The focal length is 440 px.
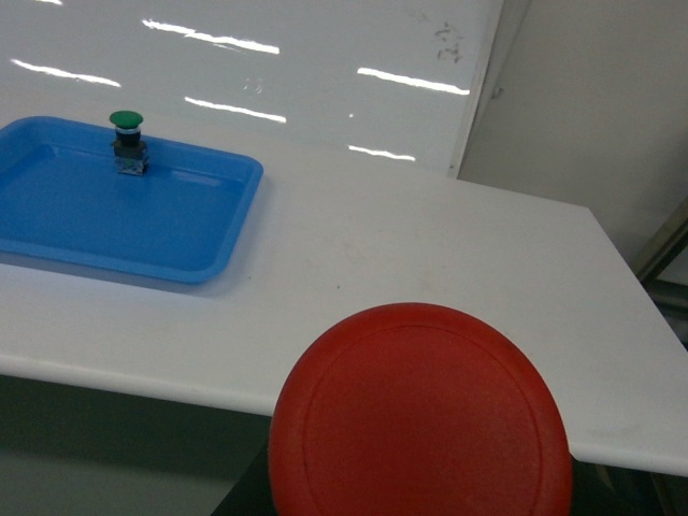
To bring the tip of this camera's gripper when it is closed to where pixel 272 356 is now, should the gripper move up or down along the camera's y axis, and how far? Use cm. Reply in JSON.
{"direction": "down", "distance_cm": 6.3}

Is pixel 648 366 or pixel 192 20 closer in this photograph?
pixel 648 366

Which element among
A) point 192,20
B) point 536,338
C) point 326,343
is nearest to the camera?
point 326,343

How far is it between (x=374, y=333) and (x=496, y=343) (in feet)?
0.065

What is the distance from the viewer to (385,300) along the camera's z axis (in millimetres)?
495

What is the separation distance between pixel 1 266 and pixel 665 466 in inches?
26.96

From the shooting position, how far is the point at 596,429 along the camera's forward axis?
433mm

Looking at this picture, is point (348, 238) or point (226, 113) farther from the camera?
point (226, 113)

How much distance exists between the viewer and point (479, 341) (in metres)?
0.070

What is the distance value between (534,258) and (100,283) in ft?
1.844

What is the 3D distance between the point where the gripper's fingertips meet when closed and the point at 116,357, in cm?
35.2

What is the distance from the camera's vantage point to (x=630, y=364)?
514 mm

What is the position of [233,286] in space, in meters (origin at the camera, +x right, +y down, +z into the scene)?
(-0.127, 0.022, 0.463)

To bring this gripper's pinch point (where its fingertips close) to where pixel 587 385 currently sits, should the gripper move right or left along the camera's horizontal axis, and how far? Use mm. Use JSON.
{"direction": "right", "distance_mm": 252}

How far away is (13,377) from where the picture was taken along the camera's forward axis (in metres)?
0.354

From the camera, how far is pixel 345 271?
0.524 m

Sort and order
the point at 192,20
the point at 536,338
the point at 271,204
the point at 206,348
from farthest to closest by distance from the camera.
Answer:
the point at 192,20
the point at 271,204
the point at 536,338
the point at 206,348

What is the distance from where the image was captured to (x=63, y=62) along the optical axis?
2.288 feet

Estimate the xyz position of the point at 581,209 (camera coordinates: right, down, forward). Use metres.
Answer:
(0.418, -0.104, 0.787)

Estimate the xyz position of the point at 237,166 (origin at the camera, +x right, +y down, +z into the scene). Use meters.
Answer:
(-0.160, -0.139, 0.600)

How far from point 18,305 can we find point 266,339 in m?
0.224

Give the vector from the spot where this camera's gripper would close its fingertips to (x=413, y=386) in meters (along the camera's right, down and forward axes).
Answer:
(0.001, -0.003, -0.031)

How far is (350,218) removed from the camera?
0.610 metres

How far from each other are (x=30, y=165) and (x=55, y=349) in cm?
30.6

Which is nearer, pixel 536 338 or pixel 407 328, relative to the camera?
pixel 407 328

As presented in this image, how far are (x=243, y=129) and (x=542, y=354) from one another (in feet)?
1.914

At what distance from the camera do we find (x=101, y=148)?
0.585 metres
